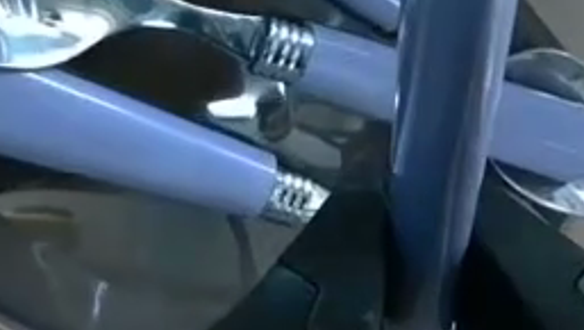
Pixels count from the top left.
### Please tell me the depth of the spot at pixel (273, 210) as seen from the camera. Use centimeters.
14.8 cm

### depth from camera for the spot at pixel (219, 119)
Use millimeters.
146 mm

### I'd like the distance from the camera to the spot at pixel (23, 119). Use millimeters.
121 mm

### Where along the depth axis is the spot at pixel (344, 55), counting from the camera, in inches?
5.6 in

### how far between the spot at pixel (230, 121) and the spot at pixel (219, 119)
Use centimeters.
0.2 cm

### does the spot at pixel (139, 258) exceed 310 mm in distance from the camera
no

